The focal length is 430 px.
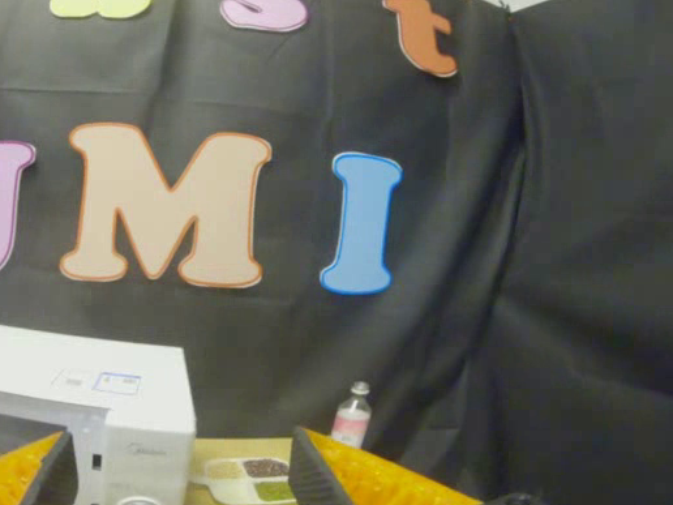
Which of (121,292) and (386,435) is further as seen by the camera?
(386,435)

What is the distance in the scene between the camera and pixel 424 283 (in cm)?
91.5

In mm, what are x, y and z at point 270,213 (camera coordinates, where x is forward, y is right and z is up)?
(778, -122, 83)

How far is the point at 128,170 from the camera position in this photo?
66.5cm

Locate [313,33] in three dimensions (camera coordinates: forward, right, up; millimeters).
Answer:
(840, -5, 561)

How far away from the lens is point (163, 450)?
0.307m

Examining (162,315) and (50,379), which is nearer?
(50,379)

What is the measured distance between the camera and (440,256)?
3.045 feet

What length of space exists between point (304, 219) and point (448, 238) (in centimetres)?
34.7

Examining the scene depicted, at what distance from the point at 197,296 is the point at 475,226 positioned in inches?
26.17

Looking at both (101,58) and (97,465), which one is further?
(101,58)

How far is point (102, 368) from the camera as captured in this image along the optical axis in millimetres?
412

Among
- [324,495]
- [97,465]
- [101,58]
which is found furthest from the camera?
[101,58]

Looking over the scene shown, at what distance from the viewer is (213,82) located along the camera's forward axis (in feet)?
2.433

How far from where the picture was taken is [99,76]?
649 mm

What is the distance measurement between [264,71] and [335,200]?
1.101 ft

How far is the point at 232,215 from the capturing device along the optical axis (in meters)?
0.744

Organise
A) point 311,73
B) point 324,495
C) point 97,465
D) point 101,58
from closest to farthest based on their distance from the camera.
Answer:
point 324,495, point 97,465, point 101,58, point 311,73

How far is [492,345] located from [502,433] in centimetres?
25.3

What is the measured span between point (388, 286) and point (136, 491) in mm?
676

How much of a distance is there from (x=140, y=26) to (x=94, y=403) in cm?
81.6

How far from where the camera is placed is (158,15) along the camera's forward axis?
70.1 centimetres

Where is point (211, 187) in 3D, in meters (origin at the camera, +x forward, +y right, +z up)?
(0.728, -0.222, 0.136)
